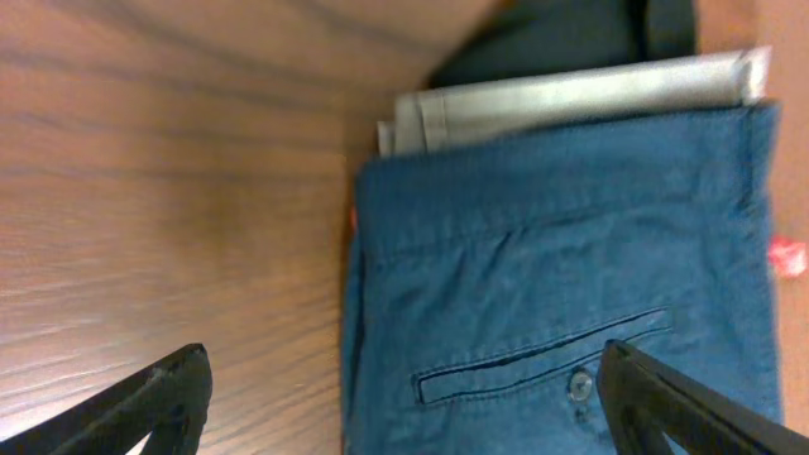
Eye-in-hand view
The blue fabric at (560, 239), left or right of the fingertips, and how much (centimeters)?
right 7.3
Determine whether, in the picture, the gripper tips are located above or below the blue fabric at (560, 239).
below
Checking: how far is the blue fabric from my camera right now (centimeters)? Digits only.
18.9
